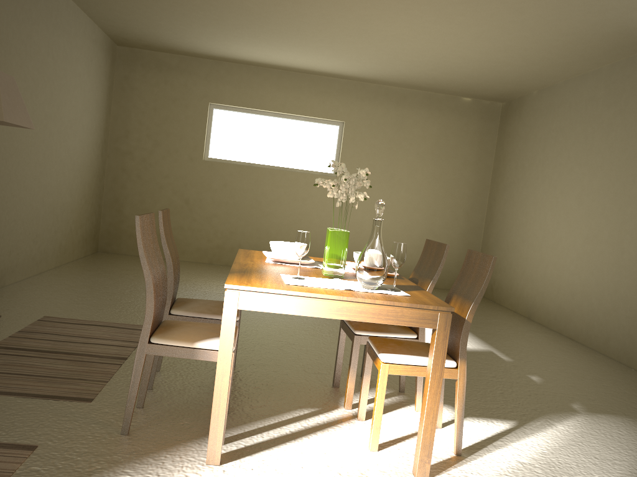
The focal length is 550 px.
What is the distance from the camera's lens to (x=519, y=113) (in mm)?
7883

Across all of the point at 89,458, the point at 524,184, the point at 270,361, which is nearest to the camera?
the point at 89,458

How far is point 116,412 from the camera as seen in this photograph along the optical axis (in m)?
2.77

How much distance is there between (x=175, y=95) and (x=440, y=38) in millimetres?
4054

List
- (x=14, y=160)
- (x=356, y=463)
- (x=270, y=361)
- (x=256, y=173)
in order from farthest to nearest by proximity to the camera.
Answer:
1. (x=256, y=173)
2. (x=14, y=160)
3. (x=270, y=361)
4. (x=356, y=463)

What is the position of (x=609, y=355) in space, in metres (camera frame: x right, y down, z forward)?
(2.82, 1.14, 5.34)

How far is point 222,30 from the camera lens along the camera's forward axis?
21.2ft

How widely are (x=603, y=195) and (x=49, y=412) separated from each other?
5.41 meters

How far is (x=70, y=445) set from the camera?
94.0 inches

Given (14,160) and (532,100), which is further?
(532,100)

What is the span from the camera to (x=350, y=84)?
8.27 metres

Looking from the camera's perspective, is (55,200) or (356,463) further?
(55,200)

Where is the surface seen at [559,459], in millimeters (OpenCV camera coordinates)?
(1250, 1150, 2862)

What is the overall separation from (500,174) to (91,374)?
6715 millimetres

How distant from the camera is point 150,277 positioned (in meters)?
2.49

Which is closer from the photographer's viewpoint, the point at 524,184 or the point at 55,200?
the point at 55,200

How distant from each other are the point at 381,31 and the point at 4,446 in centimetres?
502

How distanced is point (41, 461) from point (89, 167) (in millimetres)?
5678

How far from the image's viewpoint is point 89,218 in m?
7.55

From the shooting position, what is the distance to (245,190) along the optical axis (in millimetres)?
8250

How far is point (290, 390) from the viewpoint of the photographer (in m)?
3.38

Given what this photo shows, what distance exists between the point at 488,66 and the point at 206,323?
17.0 ft

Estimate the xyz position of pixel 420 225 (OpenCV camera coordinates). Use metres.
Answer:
(1.59, -0.21, 8.57)
